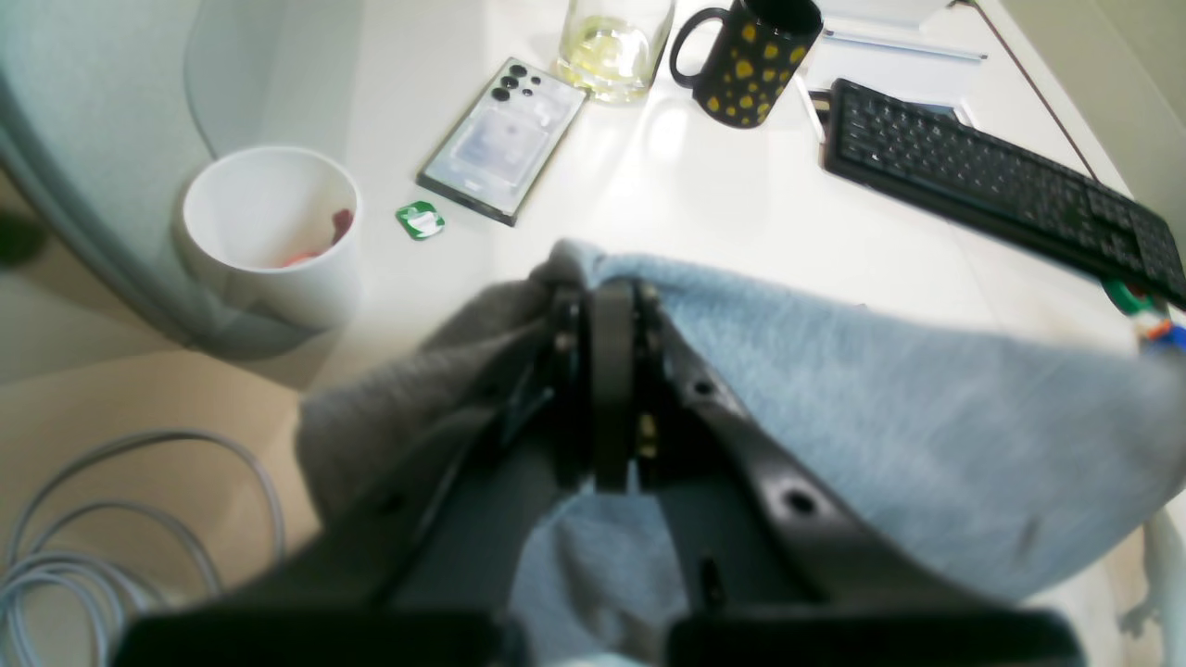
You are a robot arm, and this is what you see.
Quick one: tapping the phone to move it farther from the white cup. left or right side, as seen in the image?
left
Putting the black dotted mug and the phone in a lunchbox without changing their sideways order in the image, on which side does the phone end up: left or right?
left
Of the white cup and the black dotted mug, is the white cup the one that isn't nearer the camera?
no
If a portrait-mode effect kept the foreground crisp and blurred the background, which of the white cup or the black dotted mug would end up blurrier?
the black dotted mug
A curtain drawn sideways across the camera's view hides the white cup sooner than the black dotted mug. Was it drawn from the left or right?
left
